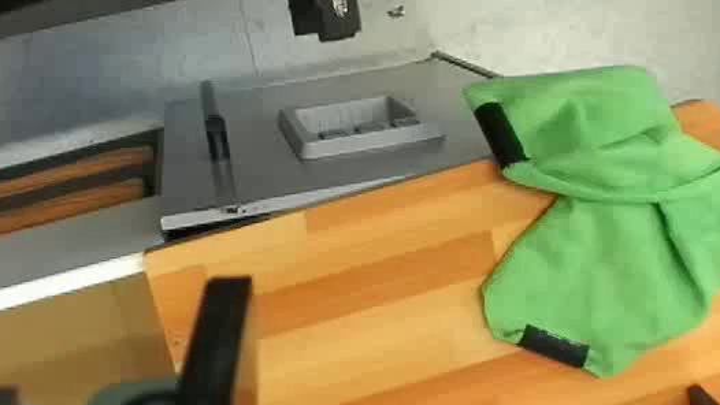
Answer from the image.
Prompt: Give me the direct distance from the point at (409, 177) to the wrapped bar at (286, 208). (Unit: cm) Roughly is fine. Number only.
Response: Not visible

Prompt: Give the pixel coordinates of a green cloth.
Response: (623, 240)

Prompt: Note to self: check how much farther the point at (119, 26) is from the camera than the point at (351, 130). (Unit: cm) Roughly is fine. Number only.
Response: 35

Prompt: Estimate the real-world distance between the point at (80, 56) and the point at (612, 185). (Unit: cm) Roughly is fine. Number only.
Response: 73

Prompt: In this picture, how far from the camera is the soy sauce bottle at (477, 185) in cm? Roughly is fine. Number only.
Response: Not found

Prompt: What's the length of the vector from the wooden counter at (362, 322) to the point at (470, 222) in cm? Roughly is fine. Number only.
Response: 10

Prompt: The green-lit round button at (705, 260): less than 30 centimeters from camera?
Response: No green-lit round button in view

